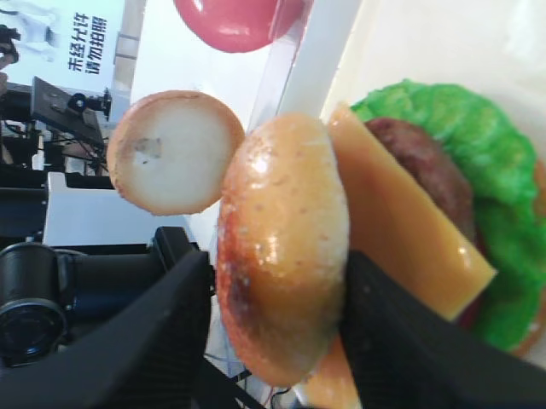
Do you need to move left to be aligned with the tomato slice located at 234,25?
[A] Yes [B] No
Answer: A
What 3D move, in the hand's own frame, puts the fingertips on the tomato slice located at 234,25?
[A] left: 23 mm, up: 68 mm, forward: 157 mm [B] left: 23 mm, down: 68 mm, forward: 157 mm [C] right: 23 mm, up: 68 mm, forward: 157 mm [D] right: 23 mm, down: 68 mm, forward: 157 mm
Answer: A
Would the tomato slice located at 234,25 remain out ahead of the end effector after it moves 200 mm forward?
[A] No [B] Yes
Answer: A
